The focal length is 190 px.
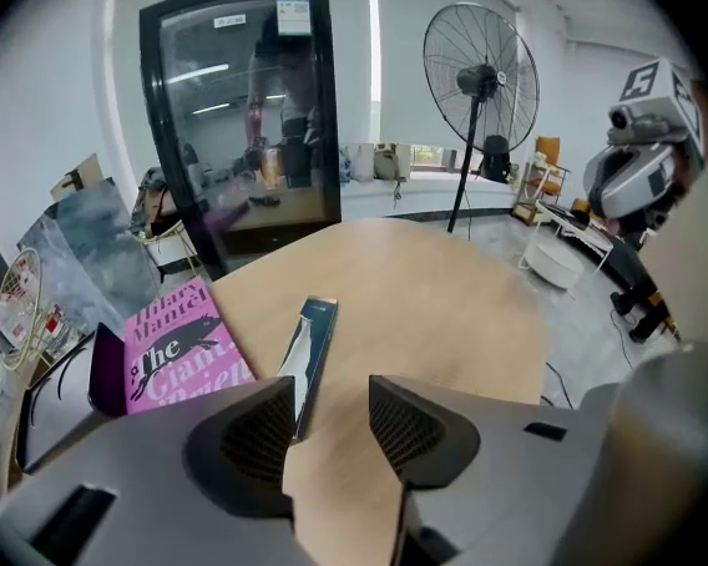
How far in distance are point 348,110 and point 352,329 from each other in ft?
4.830

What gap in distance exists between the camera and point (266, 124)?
0.985 feet

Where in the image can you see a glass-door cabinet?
(246,115)

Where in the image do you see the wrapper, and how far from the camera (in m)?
(310, 352), 0.185 m

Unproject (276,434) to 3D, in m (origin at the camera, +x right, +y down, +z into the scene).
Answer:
(-0.037, 0.076, 0.073)

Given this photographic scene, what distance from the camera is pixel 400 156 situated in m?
1.170

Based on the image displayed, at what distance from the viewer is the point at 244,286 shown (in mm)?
299

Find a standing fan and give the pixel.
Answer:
(479,84)

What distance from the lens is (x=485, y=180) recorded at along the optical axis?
159.3 cm

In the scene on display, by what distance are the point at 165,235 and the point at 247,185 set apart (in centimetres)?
52.8

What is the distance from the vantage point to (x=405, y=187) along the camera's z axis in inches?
51.43

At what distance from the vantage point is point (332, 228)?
0.462 m

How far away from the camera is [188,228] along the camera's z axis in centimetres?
32.1

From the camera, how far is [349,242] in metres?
0.409

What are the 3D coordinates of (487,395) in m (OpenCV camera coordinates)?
(0.153, 0.125, 0.171)

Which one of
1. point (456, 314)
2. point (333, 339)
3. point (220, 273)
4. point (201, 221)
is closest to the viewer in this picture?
point (333, 339)

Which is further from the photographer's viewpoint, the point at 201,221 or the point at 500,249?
the point at 500,249

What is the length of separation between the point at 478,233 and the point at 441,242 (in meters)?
1.409

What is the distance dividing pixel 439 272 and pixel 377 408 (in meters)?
0.293

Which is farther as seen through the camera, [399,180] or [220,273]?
[399,180]
